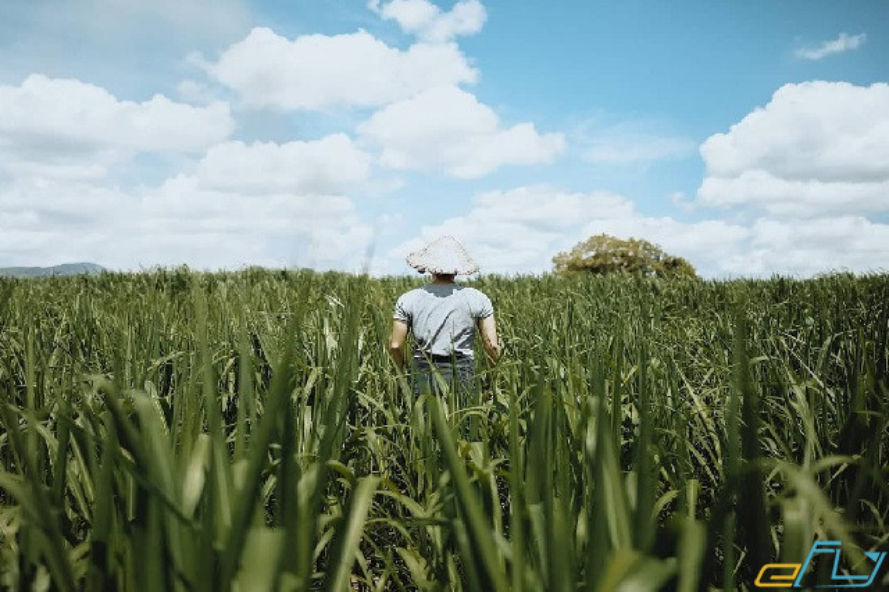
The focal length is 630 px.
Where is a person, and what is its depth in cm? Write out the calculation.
Pixel: (443, 320)
Edges: (439, 392), (445, 236)
Span in pixels = sqrt((445 - 439)^2 + (392 - 236)^2) = 156 px
Physical span ≈ 84.0 cm
Distance = focal length * physical span / span in pixels = 630 * 84.0 / 156 = 339.2 cm
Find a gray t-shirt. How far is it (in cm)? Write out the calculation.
Pixel: (443, 317)
Edges: (393, 317), (493, 313)
Span in pixels = sqrt((493 - 393)^2 + (317 - 313)^2) = 100 px
Physical span ≈ 53.7 cm
Distance = focal length * physical span / span in pixels = 630 * 53.7 / 100 = 338.3 cm
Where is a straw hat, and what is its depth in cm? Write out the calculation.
Pixel: (443, 259)
Edges: (407, 256), (477, 264)
Span in pixels = sqrt((477 - 407)^2 + (264 - 256)^2) = 70 px
Physical span ≈ 38.2 cm
Distance = focal length * physical span / span in pixels = 630 * 38.2 / 70 = 343.8 cm
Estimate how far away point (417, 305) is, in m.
3.415
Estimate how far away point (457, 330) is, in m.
3.409
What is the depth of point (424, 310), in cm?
339.7
